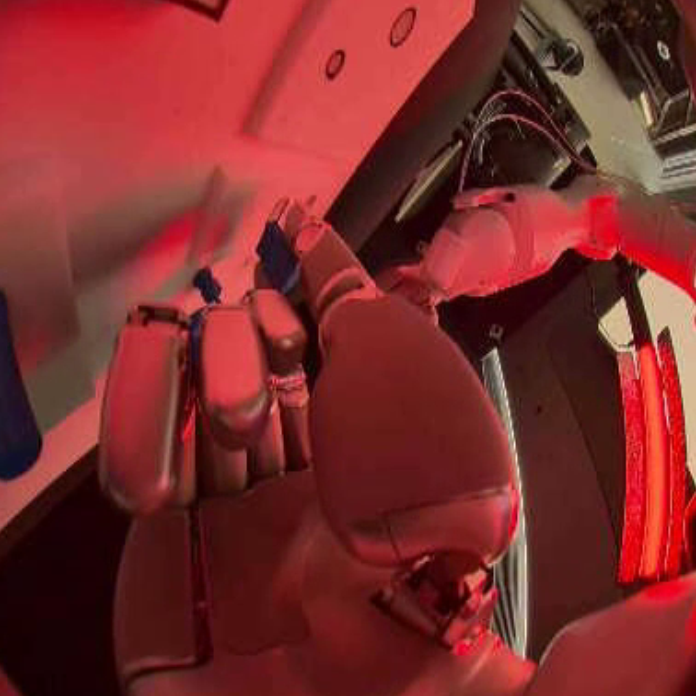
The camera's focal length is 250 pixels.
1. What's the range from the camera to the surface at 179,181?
About 7.4 centimetres.
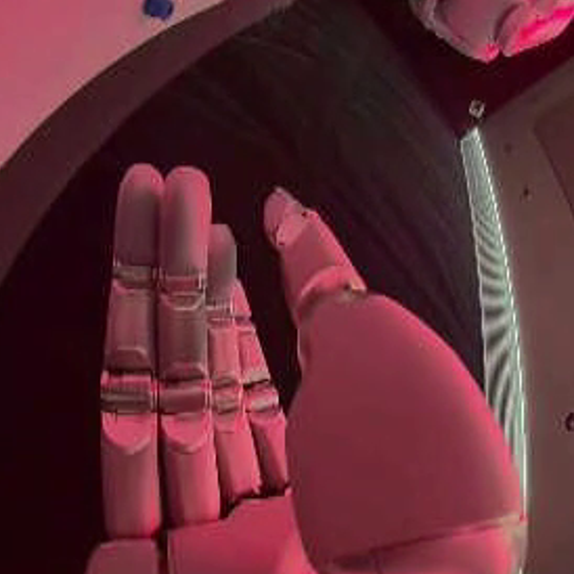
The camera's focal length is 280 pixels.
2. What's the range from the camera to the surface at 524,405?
About 109.8 centimetres.
